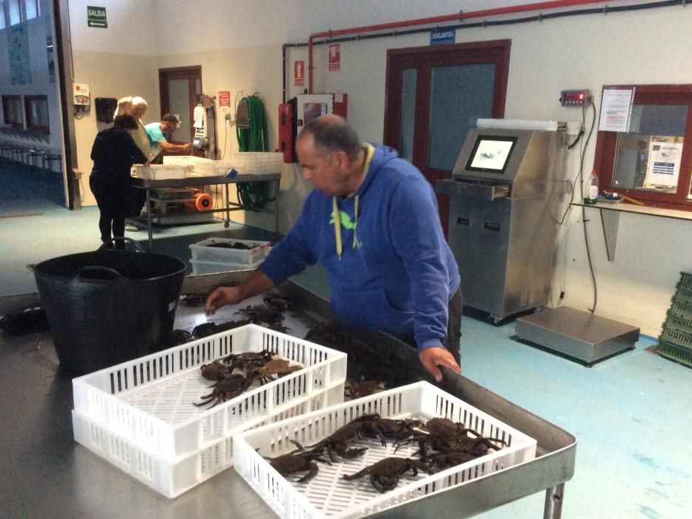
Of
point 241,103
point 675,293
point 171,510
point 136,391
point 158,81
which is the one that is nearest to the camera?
point 171,510

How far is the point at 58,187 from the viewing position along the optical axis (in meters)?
10.9

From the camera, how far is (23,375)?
1.62 meters

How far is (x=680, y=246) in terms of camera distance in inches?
158

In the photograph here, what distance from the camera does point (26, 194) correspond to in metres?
10.0

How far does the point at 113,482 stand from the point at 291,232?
1136 mm

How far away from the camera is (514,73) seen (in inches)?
186

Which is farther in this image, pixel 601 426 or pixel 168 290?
pixel 601 426

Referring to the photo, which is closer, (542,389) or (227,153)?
(542,389)

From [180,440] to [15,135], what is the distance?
14.9m

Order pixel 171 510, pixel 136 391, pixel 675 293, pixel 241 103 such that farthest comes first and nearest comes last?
pixel 241 103 > pixel 675 293 > pixel 136 391 > pixel 171 510

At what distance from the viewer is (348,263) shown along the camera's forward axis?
1930 mm

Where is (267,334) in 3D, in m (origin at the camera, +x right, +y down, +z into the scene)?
(-0.22, 0.21, 1.66)

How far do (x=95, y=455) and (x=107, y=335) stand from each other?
36 cm

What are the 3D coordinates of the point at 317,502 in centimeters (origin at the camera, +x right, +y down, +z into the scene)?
(-5, 44, 108)

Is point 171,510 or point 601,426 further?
point 601,426

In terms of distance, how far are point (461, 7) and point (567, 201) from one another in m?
1.83

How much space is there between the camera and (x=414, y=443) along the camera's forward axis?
130cm

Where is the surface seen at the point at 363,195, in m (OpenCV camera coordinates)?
(0.05, -0.20, 1.85)

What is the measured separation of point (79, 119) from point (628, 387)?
26.0ft

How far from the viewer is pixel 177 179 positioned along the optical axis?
6250 mm

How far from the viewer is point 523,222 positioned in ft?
14.4

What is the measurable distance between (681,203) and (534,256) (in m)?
1.03
